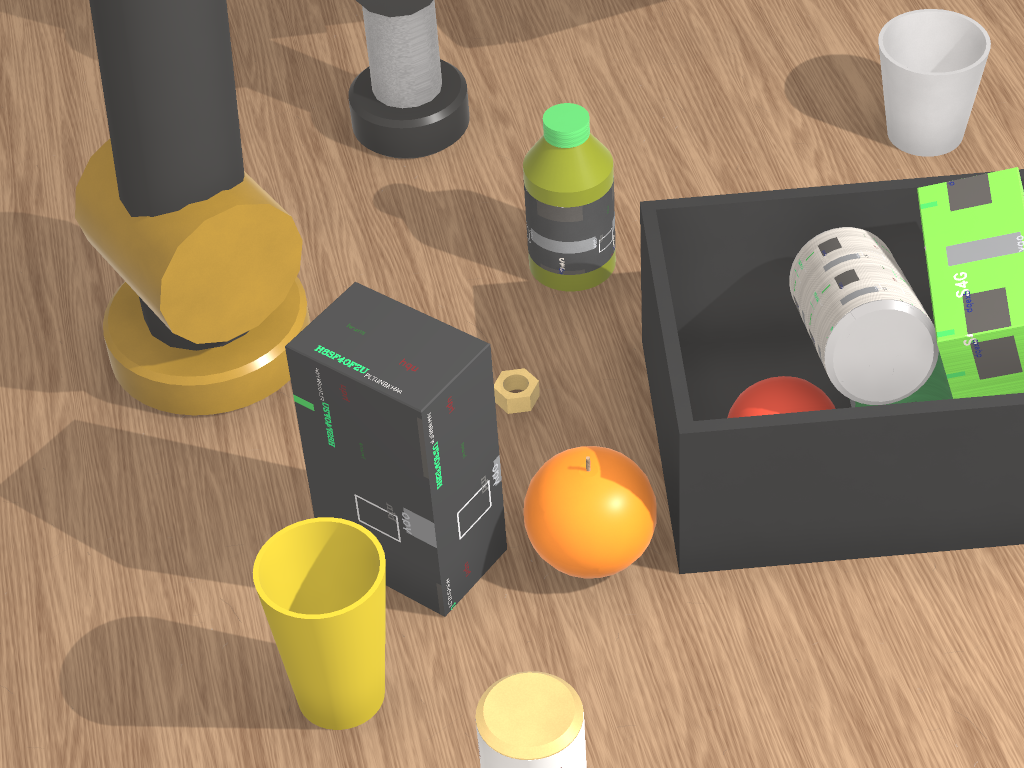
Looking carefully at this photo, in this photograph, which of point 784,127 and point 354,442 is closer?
point 354,442

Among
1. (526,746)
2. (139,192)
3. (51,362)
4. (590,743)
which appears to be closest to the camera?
(526,746)

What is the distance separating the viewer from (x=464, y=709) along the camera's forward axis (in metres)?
1.254

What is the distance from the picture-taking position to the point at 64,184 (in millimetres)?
1605

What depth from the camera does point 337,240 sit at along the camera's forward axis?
5.071ft

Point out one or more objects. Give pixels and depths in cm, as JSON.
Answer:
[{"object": "cup", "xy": [930, 98], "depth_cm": 153.0}, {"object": "bottle", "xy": [569, 203], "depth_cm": 144.1}]

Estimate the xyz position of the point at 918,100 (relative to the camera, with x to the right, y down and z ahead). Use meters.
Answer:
(0.280, -0.196, 1.535)

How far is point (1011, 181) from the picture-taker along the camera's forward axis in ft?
4.290

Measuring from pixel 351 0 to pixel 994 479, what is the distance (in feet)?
2.348

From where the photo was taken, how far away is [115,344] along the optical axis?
1431 mm

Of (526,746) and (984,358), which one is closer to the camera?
(526,746)

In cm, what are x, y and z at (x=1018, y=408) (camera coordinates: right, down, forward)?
(28.1, 1.4, 123.6)

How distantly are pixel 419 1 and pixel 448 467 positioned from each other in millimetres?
419

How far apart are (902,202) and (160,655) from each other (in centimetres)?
52.8

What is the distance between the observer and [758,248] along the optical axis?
54.95 inches

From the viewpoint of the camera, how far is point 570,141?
1424 millimetres

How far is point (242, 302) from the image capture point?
4.556 feet

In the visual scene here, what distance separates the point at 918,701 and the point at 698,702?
0.122 m
